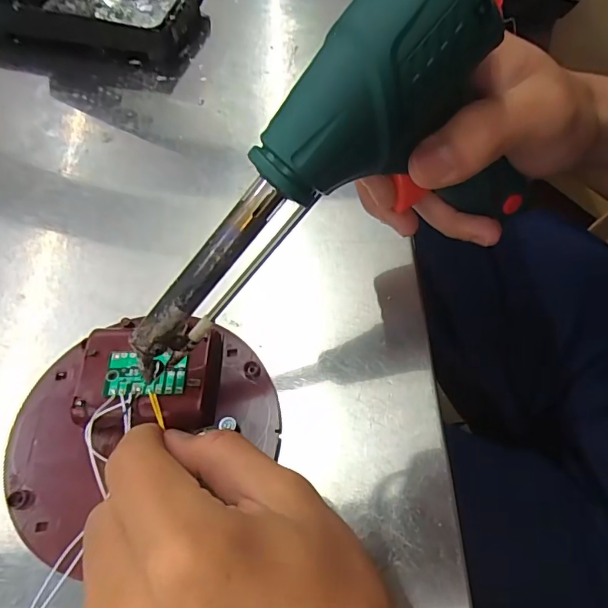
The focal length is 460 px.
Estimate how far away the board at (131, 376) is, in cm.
20.9
